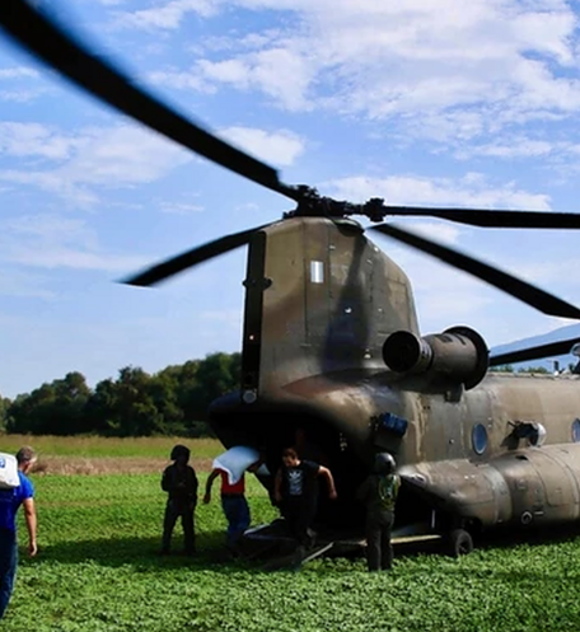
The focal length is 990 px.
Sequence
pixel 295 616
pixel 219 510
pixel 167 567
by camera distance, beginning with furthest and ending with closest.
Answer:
1. pixel 219 510
2. pixel 167 567
3. pixel 295 616

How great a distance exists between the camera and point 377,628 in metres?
9.08

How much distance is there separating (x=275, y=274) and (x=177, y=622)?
17.6 feet

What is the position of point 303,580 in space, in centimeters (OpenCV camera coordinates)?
(16, 313, 1160)

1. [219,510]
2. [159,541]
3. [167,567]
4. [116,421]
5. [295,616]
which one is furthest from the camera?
[116,421]

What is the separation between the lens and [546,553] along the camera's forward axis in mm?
14384

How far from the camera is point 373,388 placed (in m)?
13.8

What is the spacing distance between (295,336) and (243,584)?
356 centimetres

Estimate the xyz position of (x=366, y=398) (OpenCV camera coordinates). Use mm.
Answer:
(1062, 1141, 13551)

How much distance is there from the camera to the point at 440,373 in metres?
14.6

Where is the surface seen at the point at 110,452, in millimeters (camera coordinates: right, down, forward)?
(-6717, 5086, 36863)

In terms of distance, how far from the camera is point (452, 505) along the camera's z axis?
1379cm

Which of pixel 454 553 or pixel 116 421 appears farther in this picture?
pixel 116 421

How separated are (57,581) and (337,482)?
4.06 metres

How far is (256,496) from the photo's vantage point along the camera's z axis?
2452 centimetres

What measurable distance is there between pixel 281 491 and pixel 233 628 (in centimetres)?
404

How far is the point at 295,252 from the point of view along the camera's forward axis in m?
13.6

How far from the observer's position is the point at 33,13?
7.26m

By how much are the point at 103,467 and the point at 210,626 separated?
2145 cm

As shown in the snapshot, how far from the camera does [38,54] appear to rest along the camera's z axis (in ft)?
26.0

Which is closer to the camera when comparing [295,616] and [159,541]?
[295,616]

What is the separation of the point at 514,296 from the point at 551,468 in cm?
310

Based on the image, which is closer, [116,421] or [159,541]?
[159,541]
